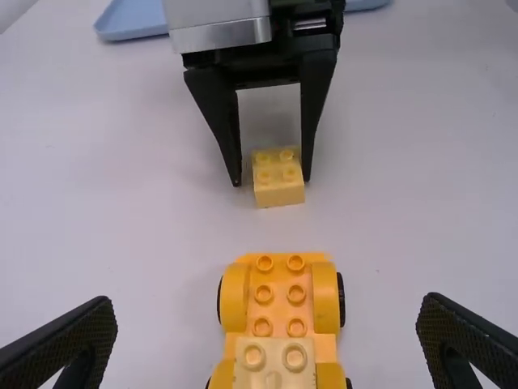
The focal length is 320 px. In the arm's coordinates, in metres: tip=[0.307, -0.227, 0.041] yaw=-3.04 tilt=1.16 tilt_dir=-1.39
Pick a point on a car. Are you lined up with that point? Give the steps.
Car: at (281, 309)
Where the gripper would land if lowered vertically: (286, 348)
Gap right in the picture ≈ -0.004 m
Gap up in the picture ≈ 0.022 m
Picture right, in the arm's axes = (cos(yaw), sin(yaw)) = (cos(-3.04), sin(-3.04)) = (-0.995, -0.101)
Picture up, in the arm's axes = (-sin(yaw), cos(yaw)) = (0.101, -0.995)
Move = gap right × picture right + gap up × picture up = -0.004 × (-0.995, -0.101) + 0.022 × (0.101, -0.995) = (0.006, -0.021) m
Goal = tip + move = (0.307, -0.227) + (0.006, -0.021) = (0.313, -0.248) m
Length of the move = √(0.006² + (-0.021)²) = 0.022 m
Lined up (within 0.02 m)? 0.022 ≥ 0.02, so no
